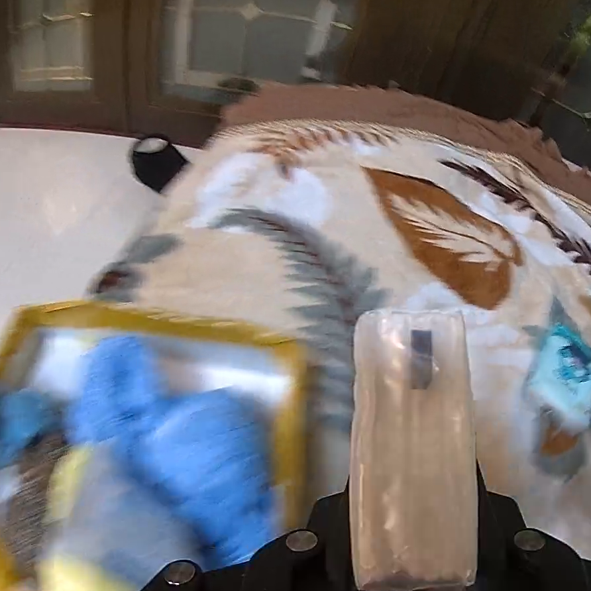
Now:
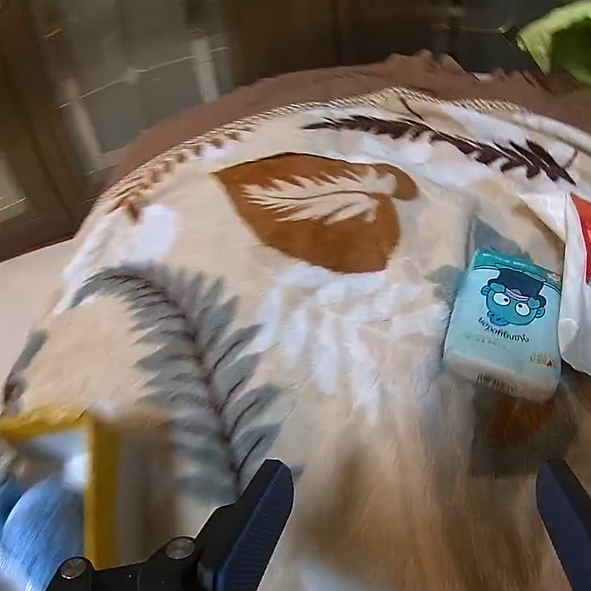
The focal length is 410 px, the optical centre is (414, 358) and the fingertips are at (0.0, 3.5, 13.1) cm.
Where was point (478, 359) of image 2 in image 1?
[548, 396]
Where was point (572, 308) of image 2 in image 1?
out of view
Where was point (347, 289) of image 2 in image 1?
[468, 316]
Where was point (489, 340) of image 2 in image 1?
[556, 386]
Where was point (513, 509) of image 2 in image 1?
[545, 495]
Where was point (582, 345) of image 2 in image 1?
out of view
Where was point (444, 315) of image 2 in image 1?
[532, 360]
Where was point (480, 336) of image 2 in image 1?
[551, 382]
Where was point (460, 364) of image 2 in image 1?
[537, 395]
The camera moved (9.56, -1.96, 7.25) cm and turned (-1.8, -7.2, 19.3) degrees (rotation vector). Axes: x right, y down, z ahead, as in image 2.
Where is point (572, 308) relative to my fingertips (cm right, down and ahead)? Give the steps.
Same point in image 1: out of view, so can't triangulate
Depth by eye ≈ 17.8 cm
Right of the camera ≈ 7.3 cm
Down from the camera ≈ -2.3 cm
From the fingertips = (right, down, depth) - fingertips = (7.3, -2.3, 17.8) - (0.0, 3.5, 13.1) = (7.3, -5.8, 4.7) cm
If I closed now, would that point be between the fingertips? no
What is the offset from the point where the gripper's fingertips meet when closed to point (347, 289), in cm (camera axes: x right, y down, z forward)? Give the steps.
Same point in image 1: (468, 316)
Lens distortion: small
Without the rotation = (468, 316) rotated by (1.8, 7.2, -19.3) degrees = (501, 277)
Shift in x = 501 - 347 = 154 px
Pixels from centre = 501 - 414 = 87 px
Depth = (focal length × move right - pixels from centre × move ahead) / shift = (410 × 9.56 - 87 × 7.25) / 154 = (3919.6 - 630.75) / 154 = 3288.85 / 154 = 21.4 cm
Right of the camera = (x - centre x) × depth / focal length = (347 - 414) × 21.4 / 410 = -3.5 cm
Down from the camera = (y - centre y) × depth / focal length = (289 - 358) × 21.4 / 410 = -3.6 cm
From the fingertips = (right, down, depth) - fingertips = (-3.5, -3.6, 21.4) - (0.0, 3.5, 13.1) = (-3.5, -7.1, 8.3) cm
If I closed now, would that point be between the fingertips? no
